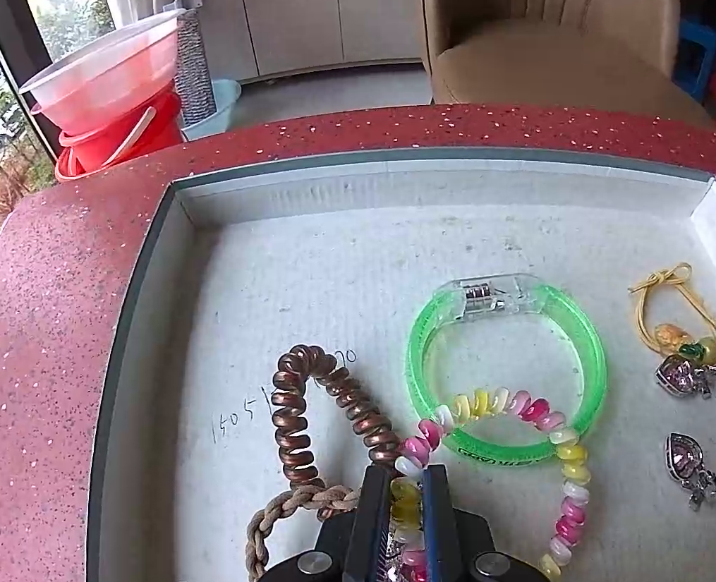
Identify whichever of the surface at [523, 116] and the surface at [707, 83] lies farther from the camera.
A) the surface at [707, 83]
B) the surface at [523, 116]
A
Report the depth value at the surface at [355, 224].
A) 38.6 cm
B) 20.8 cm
B
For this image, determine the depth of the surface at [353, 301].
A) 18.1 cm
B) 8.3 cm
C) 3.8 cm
A
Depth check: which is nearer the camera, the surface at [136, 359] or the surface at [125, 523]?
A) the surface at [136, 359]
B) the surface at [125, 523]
B
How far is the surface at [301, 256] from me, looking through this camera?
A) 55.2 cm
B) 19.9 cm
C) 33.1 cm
B
